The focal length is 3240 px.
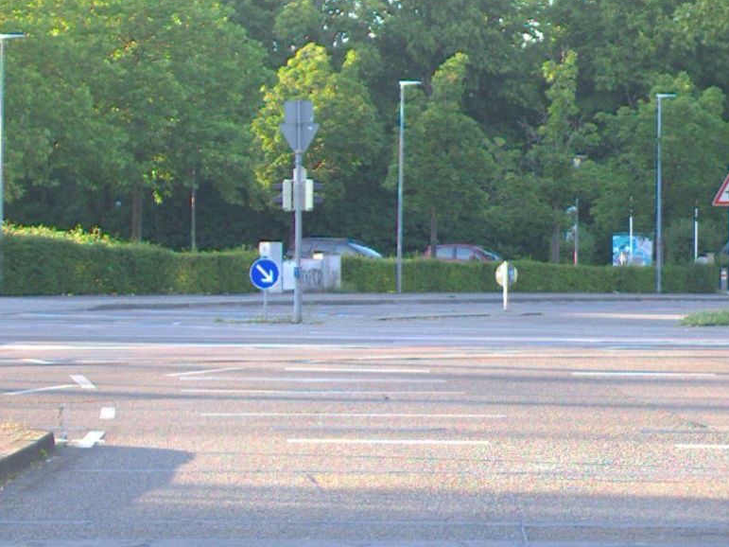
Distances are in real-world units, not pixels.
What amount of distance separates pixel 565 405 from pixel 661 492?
28.0 feet

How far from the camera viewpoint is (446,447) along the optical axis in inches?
974

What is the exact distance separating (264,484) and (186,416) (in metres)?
6.49

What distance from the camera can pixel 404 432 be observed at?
25959 mm

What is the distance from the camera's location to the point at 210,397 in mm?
30297

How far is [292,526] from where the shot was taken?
59.6ft

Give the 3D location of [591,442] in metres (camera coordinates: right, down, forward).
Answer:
(1.77, 1.31, 25.27)

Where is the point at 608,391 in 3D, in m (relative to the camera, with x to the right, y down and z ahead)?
(2.38, 1.14, 31.46)

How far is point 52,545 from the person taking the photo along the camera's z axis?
55.4 ft

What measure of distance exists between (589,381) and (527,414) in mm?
4930

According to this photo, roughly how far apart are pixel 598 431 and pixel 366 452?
3.41 meters

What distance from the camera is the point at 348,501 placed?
64.9 ft

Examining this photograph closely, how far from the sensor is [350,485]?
21.1m

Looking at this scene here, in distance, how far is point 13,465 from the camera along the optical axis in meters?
20.9

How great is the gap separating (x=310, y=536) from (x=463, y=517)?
5.40ft

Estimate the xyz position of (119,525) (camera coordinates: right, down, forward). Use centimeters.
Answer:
(-136, 139, 1806)

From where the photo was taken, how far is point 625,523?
18832 millimetres
